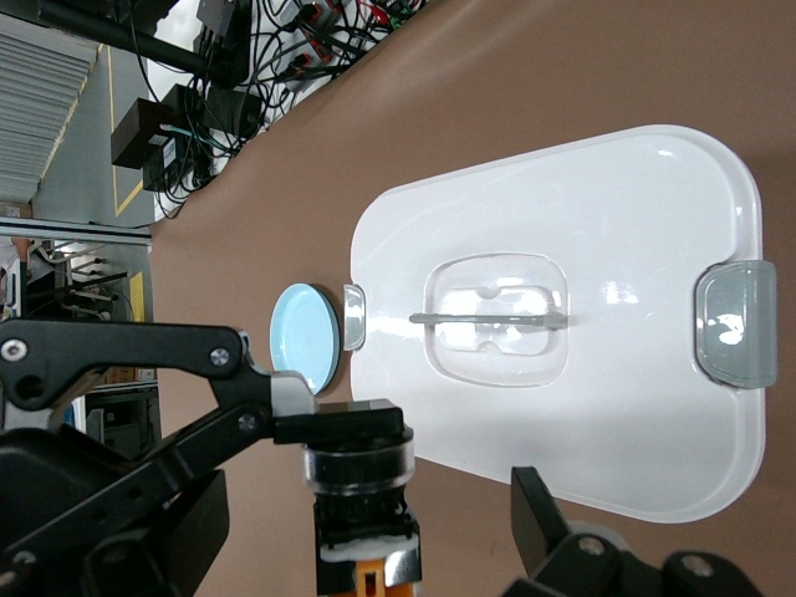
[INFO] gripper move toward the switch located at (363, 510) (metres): left 0.001; down 0.008; back 0.009
